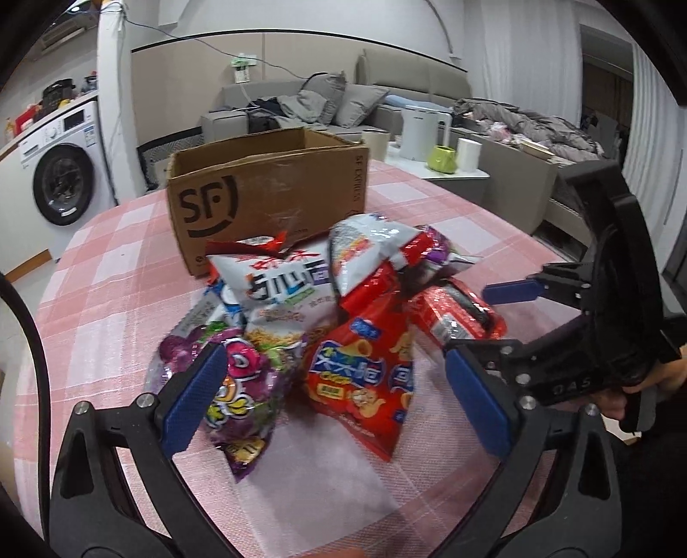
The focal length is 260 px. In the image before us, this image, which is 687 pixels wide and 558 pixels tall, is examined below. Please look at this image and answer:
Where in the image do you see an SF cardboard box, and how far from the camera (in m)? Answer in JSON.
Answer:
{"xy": [266, 193], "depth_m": 0.221}

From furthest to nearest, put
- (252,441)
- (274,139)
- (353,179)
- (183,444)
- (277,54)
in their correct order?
(277,54)
(274,139)
(353,179)
(252,441)
(183,444)

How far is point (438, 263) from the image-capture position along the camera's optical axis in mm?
177

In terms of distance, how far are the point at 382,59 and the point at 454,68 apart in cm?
124.5

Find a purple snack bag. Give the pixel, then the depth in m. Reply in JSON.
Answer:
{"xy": [232, 386], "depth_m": 0.109}

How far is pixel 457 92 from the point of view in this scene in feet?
8.853

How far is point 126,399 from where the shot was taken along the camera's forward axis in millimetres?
142

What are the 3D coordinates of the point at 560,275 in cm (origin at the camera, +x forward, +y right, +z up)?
(10.9, 12.9, -0.2)

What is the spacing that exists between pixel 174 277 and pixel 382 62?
2.977 metres

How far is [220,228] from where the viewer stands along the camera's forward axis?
0.217 metres

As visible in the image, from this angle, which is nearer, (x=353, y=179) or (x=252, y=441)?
(x=252, y=441)

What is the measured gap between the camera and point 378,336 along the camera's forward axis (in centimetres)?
12.7

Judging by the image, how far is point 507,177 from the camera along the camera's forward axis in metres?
1.141

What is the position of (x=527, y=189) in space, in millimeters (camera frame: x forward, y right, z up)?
(1098, 1038, 444)

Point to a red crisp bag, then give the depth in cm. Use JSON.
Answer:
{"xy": [364, 386], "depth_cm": 12.1}

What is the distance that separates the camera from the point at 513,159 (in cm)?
107.3

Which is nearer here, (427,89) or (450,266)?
(450,266)

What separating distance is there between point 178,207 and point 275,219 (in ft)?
0.294

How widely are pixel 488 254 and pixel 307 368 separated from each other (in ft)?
0.733

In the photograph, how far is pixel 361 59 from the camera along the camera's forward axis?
2.079m
